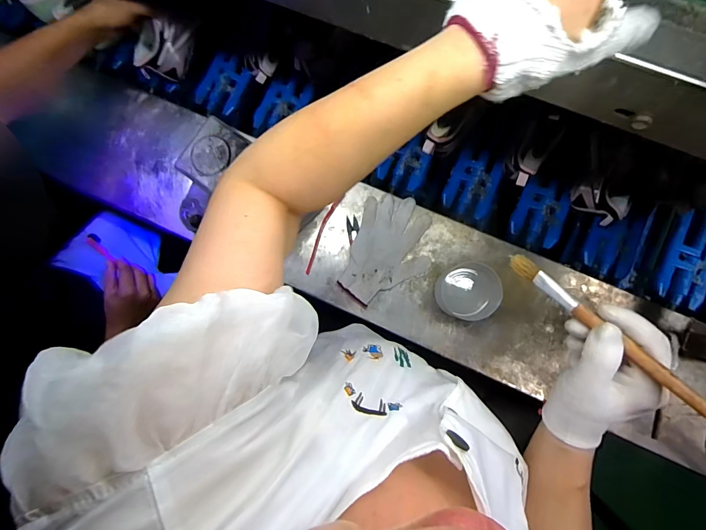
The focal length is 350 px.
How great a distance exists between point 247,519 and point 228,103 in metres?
0.767

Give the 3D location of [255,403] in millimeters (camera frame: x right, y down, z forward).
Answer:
(-55, 78, 194)

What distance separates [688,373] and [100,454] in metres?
0.822

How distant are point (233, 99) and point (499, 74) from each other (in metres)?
0.659

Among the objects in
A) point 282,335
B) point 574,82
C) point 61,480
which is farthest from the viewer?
point 574,82

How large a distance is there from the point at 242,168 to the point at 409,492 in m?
0.265

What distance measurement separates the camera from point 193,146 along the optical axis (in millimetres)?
572

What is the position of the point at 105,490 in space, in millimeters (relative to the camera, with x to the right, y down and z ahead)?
(-104, 95, 146)

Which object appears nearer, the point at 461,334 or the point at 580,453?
the point at 580,453

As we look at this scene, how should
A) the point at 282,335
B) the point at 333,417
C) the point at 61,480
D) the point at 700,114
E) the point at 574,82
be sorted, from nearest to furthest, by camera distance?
the point at 61,480 → the point at 282,335 → the point at 333,417 → the point at 700,114 → the point at 574,82

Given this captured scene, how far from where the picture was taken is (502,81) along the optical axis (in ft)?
0.789

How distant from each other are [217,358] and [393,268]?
1.622ft

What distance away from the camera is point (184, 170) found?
586 millimetres

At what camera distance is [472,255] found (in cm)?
63.7

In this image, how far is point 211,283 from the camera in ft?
0.740

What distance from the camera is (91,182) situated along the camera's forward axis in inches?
29.87

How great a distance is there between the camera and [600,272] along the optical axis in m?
0.652

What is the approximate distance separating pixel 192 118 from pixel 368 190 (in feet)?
1.279

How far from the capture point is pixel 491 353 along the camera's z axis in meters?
0.622

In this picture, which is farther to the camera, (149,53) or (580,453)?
(149,53)

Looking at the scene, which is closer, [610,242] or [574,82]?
[574,82]

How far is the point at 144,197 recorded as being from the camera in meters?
0.691

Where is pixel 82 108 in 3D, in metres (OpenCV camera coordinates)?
(-0.583, -0.337, 0.747)
